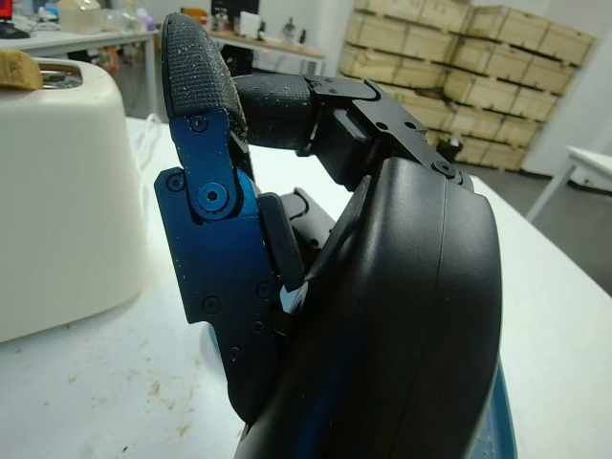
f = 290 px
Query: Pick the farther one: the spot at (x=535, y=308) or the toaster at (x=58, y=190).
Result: the spot at (x=535, y=308)
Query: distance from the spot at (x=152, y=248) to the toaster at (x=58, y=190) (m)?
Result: 0.123 m
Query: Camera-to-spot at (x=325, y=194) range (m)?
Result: 0.437 m
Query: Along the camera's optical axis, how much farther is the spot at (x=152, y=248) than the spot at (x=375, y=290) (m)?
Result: 0.223 m
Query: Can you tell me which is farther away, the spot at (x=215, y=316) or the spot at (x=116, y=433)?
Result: the spot at (x=116, y=433)
